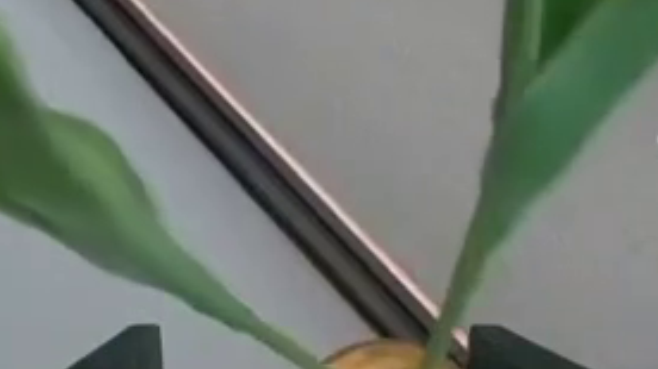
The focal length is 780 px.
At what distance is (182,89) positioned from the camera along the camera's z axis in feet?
1.322

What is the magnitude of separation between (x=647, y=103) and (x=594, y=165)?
0.182 m

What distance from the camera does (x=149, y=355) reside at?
0.091m

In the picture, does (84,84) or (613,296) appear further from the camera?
(613,296)

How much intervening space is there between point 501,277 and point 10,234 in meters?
1.052

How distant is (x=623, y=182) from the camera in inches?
56.04

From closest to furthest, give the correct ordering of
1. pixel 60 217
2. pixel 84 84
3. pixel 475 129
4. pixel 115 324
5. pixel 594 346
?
pixel 60 217
pixel 115 324
pixel 84 84
pixel 594 346
pixel 475 129

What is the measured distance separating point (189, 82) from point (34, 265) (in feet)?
0.409

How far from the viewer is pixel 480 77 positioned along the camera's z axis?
1529 millimetres

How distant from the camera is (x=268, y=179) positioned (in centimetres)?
37.6

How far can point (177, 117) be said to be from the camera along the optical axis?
40.5cm

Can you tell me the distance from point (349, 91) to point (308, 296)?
3.802ft

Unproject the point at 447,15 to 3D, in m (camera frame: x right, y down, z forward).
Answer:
(0.230, -0.337, 1.605)

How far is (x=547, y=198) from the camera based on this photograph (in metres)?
1.397

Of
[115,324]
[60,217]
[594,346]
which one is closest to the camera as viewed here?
[60,217]

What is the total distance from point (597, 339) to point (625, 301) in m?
0.088

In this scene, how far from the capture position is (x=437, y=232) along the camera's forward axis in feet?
4.420

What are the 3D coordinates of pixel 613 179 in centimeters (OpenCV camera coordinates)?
(49.5, -0.6, 142.2)

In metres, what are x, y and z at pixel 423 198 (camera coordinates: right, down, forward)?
(0.159, 0.027, 1.380)

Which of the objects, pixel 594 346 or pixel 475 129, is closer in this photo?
pixel 594 346

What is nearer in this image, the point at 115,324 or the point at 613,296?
the point at 115,324

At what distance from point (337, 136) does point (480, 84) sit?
300mm

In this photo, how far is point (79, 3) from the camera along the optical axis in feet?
1.440
